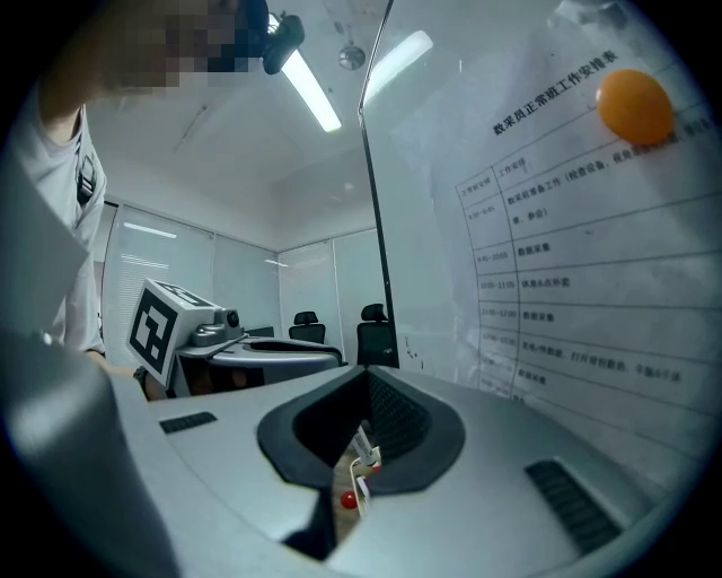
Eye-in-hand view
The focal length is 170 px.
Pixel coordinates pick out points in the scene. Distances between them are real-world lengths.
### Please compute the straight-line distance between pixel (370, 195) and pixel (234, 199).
~2.05 m

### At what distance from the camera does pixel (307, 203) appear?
~2.63 m

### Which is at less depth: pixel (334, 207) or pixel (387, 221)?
pixel (387, 221)

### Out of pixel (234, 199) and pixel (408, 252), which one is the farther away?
pixel (234, 199)

